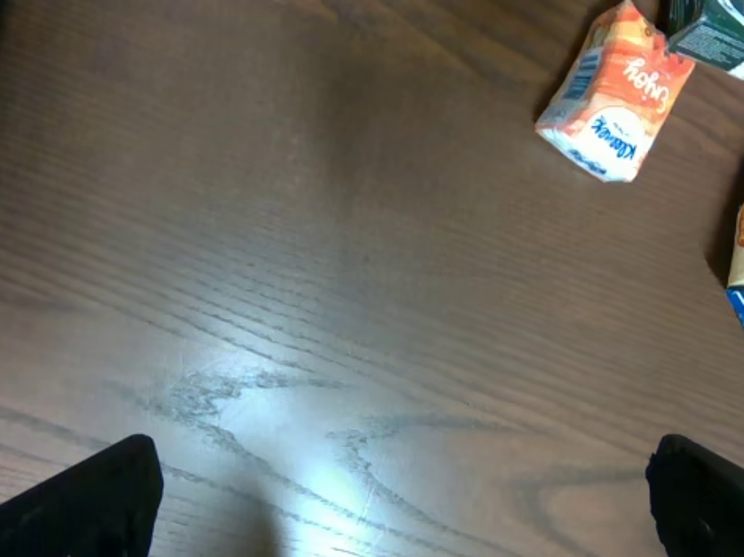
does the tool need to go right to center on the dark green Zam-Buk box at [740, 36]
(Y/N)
Y.

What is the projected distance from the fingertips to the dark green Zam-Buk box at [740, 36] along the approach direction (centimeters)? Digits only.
19.4

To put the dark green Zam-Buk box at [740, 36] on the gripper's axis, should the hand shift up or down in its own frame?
up

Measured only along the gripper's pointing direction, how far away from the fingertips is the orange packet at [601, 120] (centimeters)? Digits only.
18.4

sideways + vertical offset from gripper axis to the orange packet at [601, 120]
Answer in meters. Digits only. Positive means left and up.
(-0.097, 0.035)

